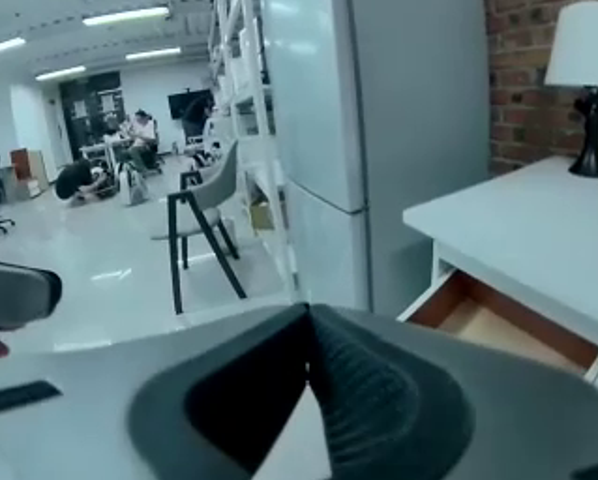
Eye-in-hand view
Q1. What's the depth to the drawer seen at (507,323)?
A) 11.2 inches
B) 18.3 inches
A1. B) 18.3 inches

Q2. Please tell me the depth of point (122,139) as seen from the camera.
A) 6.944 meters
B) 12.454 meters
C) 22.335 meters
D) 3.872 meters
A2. D) 3.872 meters

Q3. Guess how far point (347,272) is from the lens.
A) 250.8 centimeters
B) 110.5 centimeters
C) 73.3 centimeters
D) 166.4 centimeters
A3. C) 73.3 centimeters

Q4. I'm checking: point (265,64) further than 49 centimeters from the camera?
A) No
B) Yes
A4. B) Yes

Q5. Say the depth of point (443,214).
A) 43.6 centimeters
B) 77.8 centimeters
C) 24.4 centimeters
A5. A) 43.6 centimeters

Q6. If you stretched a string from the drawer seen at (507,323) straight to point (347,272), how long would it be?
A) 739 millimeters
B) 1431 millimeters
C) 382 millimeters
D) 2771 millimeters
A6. C) 382 millimeters

